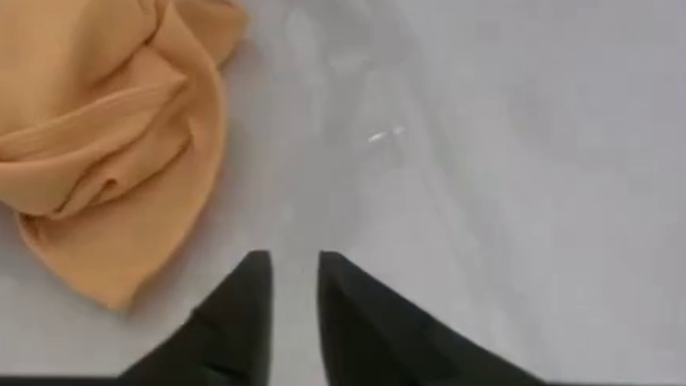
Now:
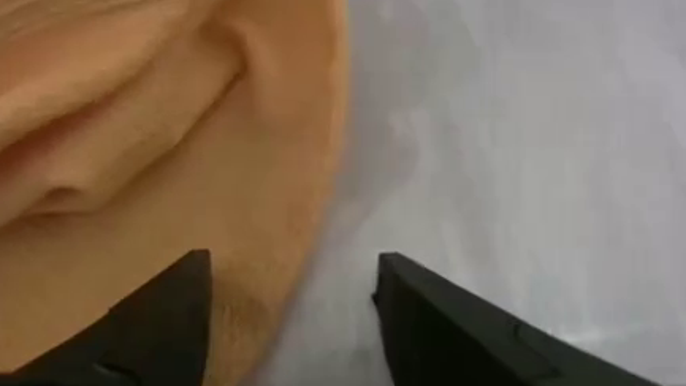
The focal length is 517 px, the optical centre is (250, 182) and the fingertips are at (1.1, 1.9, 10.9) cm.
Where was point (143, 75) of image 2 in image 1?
[143, 136]
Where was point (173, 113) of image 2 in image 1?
[158, 155]
